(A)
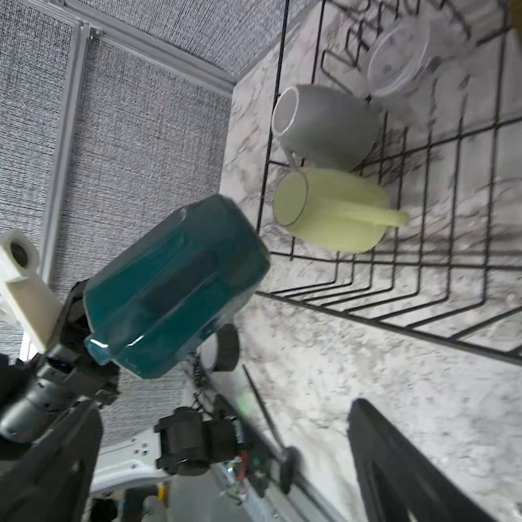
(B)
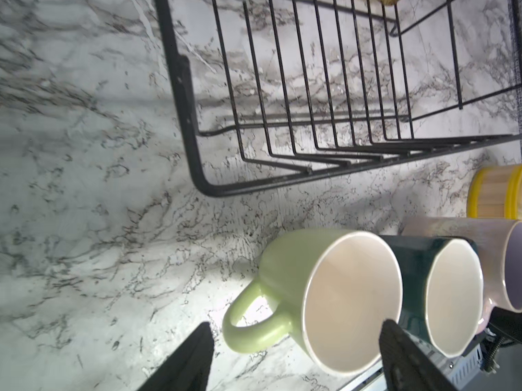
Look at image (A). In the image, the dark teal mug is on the left.
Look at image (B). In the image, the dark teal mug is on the right.
